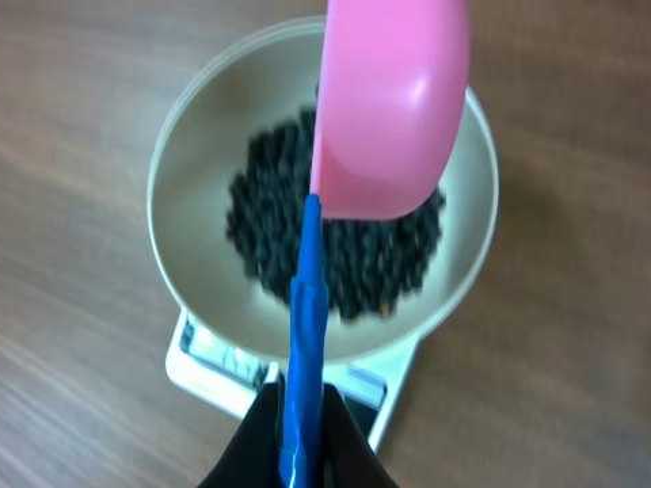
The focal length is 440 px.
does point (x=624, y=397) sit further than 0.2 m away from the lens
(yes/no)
Yes
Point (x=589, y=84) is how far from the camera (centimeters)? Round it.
29 cm
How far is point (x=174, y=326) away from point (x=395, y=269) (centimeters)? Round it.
18 cm
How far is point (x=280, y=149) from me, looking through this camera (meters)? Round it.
0.26 m
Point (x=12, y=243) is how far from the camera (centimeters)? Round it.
36 cm
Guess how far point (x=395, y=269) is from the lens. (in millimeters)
242 mm
